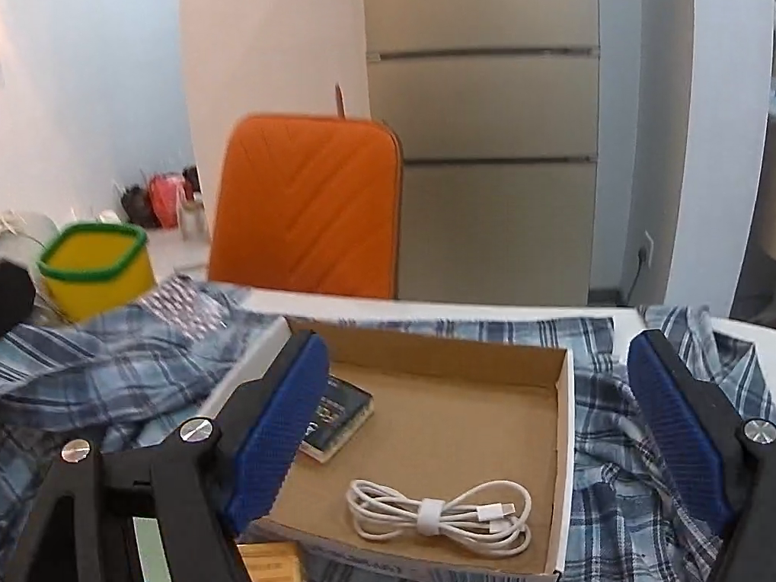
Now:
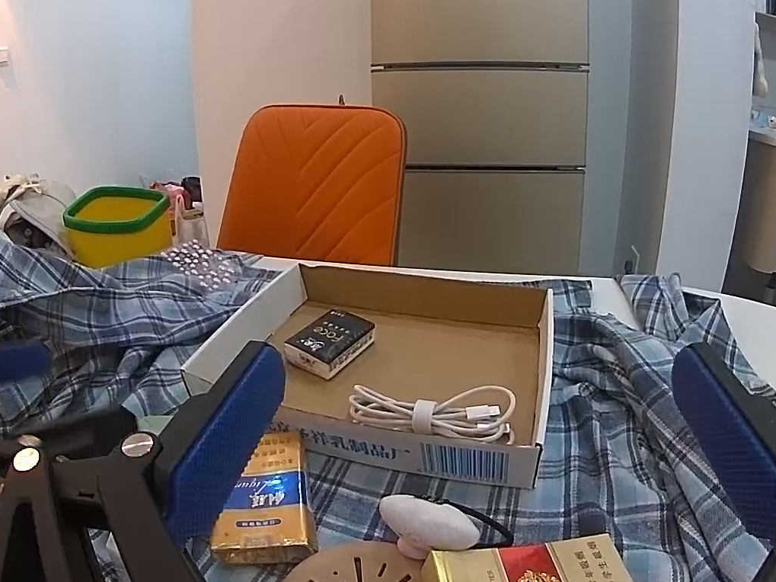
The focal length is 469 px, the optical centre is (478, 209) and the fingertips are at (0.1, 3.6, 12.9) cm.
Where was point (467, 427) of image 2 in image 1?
[479, 531]
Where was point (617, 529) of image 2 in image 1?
out of view
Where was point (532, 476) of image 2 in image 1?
out of view
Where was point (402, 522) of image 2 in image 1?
out of view
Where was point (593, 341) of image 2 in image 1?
[618, 409]
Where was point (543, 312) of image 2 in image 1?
[562, 373]
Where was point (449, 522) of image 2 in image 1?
out of view
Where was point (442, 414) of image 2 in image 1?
[450, 514]
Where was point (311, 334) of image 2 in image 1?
[303, 413]
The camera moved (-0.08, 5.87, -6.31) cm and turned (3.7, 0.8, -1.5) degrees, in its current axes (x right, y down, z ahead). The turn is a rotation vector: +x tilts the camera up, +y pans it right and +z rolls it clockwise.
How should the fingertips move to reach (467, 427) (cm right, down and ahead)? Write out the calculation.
In image 1: (479, 531)
Lens distortion: too large to triangulate
Depth ≈ 27.4 cm
Right of the camera ≈ -0.7 cm
Down from the camera ≈ 13.8 cm
Offset = (right, down, depth) − fingertips = (-0.7, 13.8, 27.4) − (0.1, 3.6, 12.9) = (-0.8, 10.2, 14.5) cm
Between the fingers? no
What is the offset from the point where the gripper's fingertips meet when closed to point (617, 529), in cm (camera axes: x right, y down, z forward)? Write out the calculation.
In image 1: out of view, so can't triangulate
Depth ≈ 19.4 cm
Right of the camera ≈ 7.3 cm
Down from the camera ≈ 16.7 cm
Offset = (right, down, depth) − fingertips = (7.3, 16.7, 19.4) − (0.1, 3.6, 12.9) = (7.2, 13.1, 6.5) cm
Between the fingers? no
